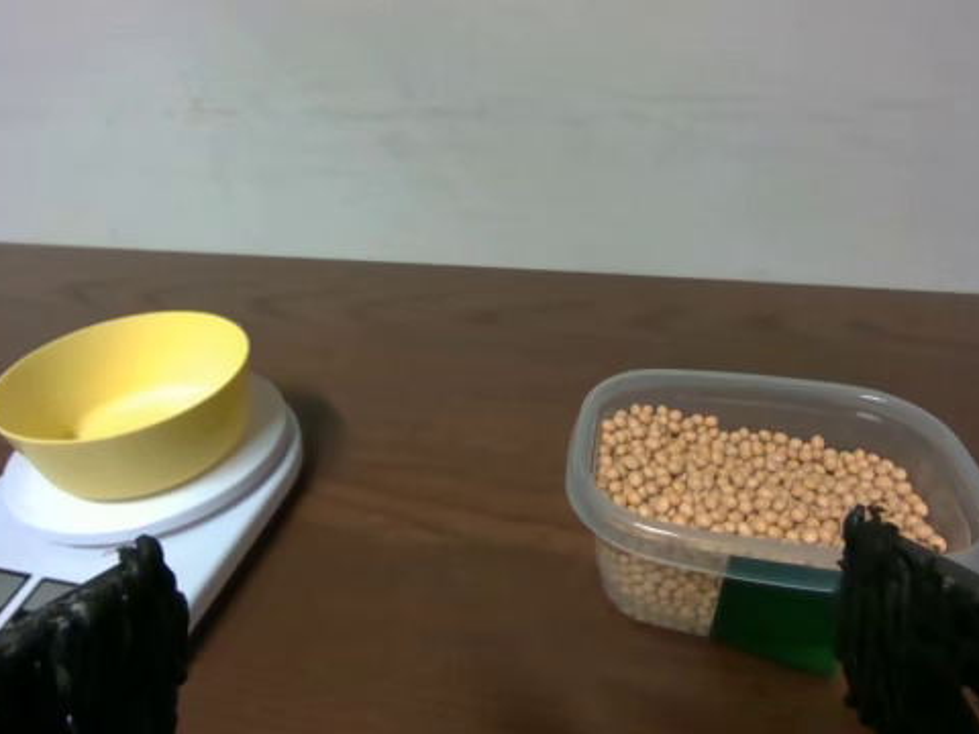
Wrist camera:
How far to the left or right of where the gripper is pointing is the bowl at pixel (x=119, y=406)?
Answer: left by 0.208 m
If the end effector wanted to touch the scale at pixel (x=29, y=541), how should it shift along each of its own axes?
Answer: left by 0.218 m, then down by 0.133 m, then forward by 0.172 m
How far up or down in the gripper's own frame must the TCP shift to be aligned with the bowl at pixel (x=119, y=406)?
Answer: down by 0.102 m
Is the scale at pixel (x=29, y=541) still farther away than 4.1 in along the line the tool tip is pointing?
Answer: yes
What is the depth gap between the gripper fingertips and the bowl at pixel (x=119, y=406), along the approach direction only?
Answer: 0.249 m
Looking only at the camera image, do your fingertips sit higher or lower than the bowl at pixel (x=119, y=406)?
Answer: lower
